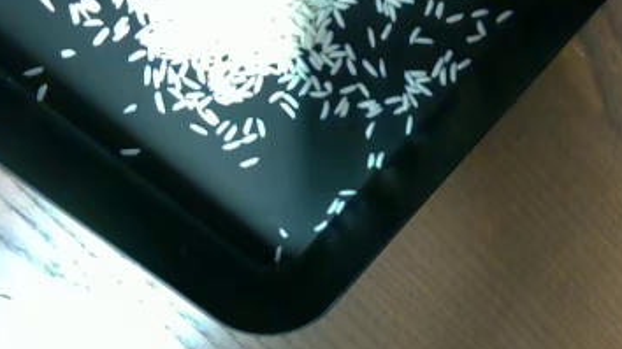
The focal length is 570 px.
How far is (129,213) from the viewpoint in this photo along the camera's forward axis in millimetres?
193

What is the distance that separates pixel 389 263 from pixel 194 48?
0.344ft

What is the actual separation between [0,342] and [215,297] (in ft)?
0.312

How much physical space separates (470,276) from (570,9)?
0.344ft

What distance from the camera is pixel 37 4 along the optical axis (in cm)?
19.8

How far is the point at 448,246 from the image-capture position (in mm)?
219

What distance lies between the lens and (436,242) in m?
0.219

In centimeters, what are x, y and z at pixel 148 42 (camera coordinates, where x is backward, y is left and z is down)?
(-20.0, 5.3, -4.3)

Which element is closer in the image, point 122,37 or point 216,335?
point 122,37

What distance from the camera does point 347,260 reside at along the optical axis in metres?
0.190

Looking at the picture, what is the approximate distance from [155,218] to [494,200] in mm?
125

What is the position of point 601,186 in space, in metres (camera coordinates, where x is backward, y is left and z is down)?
(-0.217, -0.117, 0.005)

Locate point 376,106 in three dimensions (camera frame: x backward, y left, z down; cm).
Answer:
(-20.6, -2.4, -2.4)

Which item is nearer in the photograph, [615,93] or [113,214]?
[113,214]

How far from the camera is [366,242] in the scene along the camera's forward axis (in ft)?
0.618

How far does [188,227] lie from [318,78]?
7.0 centimetres

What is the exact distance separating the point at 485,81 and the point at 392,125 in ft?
0.119

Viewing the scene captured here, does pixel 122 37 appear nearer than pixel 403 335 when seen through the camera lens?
Yes

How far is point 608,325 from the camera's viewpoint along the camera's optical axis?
227 millimetres

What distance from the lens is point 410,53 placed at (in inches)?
8.00

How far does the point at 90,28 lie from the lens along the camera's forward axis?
0.653ft
